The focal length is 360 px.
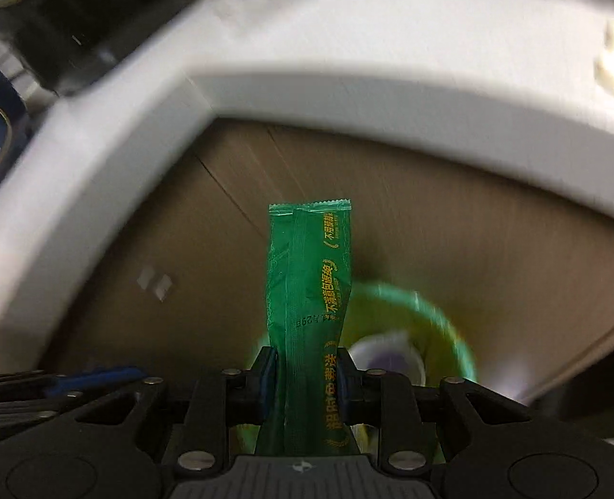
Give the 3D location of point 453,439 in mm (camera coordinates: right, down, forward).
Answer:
(33, 42, 68)

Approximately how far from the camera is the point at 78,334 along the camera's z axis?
0.915 ft

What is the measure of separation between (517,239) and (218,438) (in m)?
0.249

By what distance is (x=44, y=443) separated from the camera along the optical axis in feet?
0.156

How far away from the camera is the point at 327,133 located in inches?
10.58

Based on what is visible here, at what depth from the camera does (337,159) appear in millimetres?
294

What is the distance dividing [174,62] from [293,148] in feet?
0.465

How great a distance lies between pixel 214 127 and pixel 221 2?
0.204 metres

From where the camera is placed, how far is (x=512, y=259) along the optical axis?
25.4 cm

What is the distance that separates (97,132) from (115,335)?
0.198 meters

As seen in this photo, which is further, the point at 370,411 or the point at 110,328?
the point at 110,328

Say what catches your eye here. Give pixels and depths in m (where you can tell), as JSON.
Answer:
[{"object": "black appliance", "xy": [58, 19], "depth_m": 0.296}, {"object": "round bin", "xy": [447, 329], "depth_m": 0.414}, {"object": "green wrapper", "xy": [309, 277]}]

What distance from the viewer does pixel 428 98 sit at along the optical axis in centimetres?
17.0

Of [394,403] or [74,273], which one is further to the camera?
[74,273]

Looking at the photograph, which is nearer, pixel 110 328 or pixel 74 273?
pixel 74 273

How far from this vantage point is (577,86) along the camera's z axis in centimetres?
11.9

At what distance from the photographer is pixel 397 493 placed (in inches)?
1.81

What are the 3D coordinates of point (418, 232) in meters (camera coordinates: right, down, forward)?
(0.102, -0.016, 0.318)
